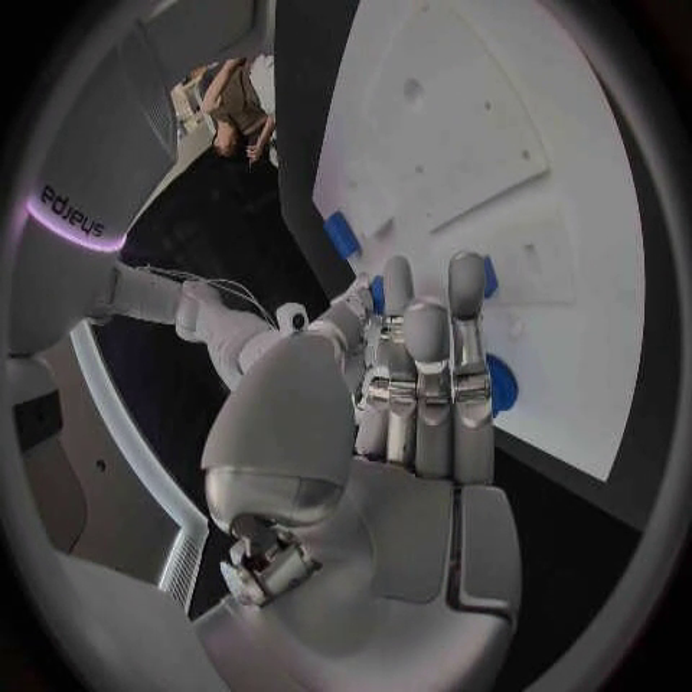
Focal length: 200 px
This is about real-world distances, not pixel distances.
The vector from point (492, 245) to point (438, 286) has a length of 0.075 metres.
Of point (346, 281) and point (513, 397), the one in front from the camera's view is point (513, 397).
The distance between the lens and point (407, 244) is 0.195 metres.
